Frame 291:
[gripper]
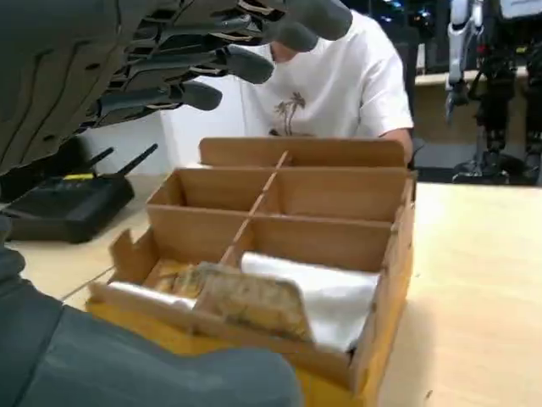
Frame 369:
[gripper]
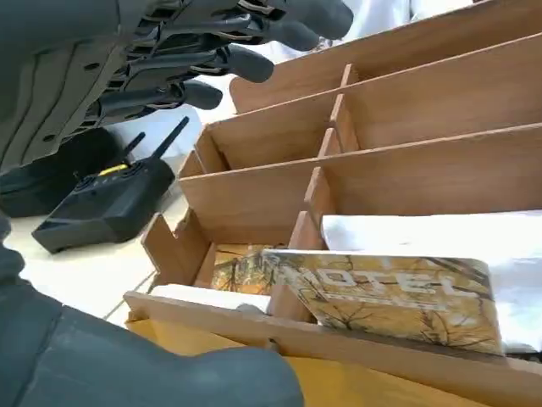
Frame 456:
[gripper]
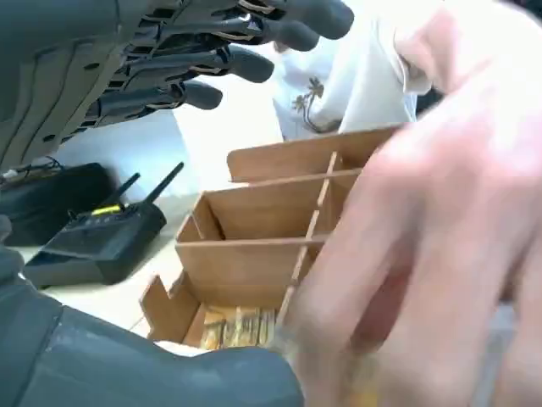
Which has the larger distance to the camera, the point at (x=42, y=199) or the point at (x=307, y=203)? the point at (x=42, y=199)
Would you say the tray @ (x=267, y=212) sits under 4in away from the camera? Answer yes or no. no
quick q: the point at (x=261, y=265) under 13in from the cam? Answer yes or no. yes
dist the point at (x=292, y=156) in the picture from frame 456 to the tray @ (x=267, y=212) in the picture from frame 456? around 1.7in
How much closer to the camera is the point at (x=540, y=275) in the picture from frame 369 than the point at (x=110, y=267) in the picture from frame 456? 12.3in
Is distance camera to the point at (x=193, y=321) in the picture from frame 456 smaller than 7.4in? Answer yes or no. no
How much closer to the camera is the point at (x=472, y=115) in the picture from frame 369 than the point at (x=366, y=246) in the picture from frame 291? 2.1in
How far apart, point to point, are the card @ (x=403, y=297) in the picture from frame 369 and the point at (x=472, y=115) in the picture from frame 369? around 4.9in
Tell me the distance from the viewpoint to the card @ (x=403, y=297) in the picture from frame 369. around 3.5in
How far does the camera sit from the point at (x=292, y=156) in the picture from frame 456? around 10.2in
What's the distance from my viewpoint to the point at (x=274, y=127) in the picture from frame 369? around 8.8in
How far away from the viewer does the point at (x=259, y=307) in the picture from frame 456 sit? around 9.2in
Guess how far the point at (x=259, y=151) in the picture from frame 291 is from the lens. around 12.4in
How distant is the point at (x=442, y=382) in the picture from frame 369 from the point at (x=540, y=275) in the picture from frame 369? around 2.0in
